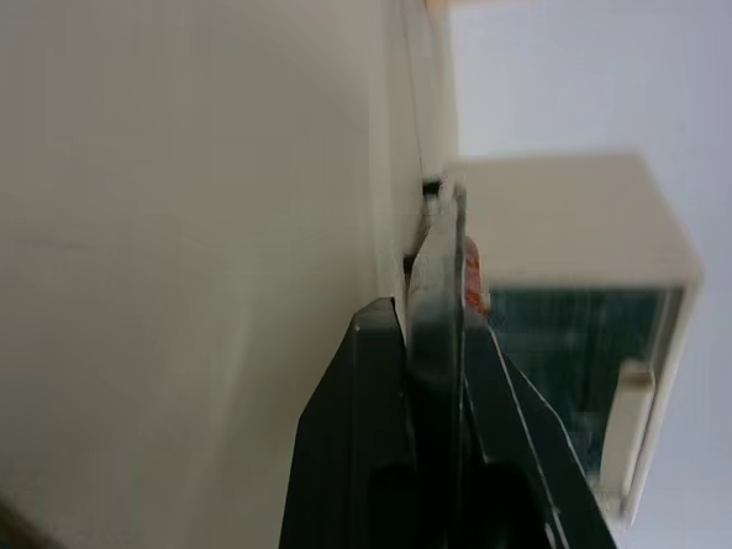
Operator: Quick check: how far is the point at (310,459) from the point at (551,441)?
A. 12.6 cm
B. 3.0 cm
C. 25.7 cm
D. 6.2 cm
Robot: B.
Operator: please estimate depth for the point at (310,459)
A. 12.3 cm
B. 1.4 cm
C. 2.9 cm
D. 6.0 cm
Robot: D.
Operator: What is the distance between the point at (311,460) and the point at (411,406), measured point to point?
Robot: 1.4 cm.
